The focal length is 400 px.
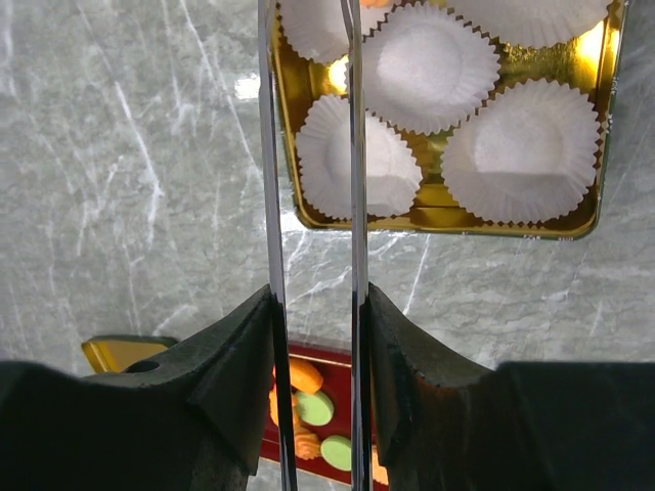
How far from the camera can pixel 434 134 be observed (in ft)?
0.772

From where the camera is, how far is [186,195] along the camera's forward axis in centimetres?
36.2

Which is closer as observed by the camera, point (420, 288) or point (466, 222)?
point (466, 222)

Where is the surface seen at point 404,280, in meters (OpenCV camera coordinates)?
(0.054, 0.029, 0.314)

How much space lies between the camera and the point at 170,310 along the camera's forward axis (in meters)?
0.443

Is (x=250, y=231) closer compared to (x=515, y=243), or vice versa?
(x=515, y=243)

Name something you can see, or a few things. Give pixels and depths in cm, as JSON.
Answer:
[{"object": "white paper cups", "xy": [425, 67], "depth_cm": 21.9}, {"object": "tin", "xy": [439, 217], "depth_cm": 24.4}]

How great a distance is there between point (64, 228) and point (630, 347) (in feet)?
1.796

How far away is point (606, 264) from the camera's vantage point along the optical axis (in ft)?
0.830

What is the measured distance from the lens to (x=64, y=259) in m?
0.481

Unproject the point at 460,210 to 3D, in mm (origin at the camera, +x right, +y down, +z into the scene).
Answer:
(75, -20, 243)

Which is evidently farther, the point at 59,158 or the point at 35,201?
the point at 35,201

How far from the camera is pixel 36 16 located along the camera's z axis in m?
0.342

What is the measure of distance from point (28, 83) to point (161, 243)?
0.637 feet

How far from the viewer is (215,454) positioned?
7.6 centimetres

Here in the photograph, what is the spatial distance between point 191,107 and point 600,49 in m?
0.275

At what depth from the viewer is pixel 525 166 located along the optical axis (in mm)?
224

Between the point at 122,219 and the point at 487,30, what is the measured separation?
371 mm
